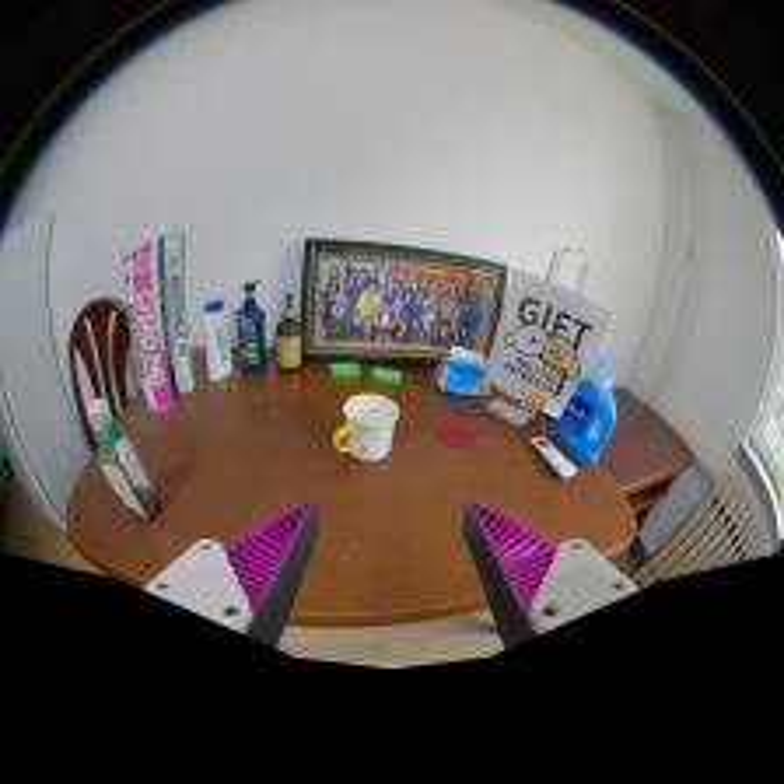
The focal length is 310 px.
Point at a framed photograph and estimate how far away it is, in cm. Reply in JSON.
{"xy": [400, 299], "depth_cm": 83.8}
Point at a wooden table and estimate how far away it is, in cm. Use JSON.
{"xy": [351, 509], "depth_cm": 44.8}
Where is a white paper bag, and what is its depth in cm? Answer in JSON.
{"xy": [551, 330], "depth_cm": 70.0}
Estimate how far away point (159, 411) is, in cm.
53.8
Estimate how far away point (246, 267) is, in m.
0.758
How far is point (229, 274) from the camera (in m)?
0.754
